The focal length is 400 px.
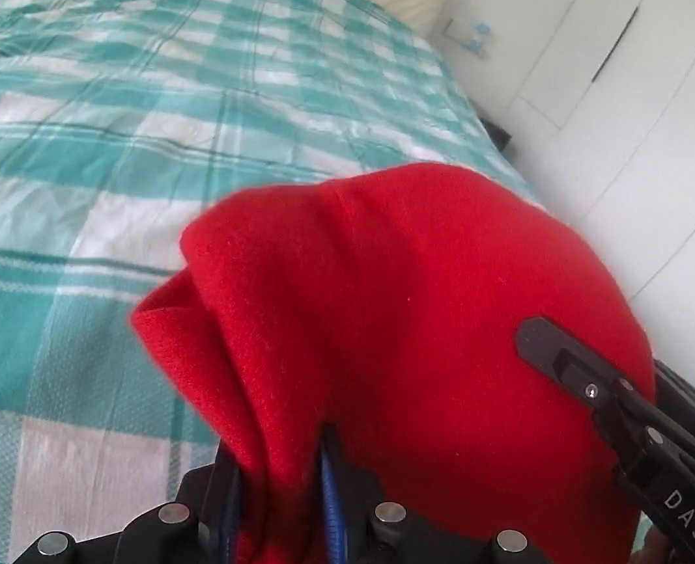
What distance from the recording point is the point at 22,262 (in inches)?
6.82

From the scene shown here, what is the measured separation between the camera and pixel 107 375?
164 millimetres

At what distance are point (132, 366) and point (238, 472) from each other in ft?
0.36

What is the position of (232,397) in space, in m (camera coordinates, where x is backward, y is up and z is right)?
(-0.106, -0.032, -0.032)

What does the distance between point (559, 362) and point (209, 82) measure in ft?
1.79

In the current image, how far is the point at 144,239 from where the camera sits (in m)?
0.22

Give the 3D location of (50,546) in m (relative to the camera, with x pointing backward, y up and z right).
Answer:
(-0.048, -0.050, -0.055)

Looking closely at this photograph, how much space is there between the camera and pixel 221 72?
1.846ft

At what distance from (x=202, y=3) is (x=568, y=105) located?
59.15 inches

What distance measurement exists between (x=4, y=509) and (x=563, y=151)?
6.250 ft

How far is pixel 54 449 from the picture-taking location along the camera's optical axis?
0.13m

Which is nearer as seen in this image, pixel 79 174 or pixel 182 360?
pixel 182 360

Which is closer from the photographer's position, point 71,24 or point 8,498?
point 8,498

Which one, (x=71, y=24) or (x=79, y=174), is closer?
(x=79, y=174)

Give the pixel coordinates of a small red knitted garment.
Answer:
[413,322]

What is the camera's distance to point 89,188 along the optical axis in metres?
0.23

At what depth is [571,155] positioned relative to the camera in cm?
146.5

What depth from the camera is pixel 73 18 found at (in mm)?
524

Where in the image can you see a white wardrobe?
(640,95)
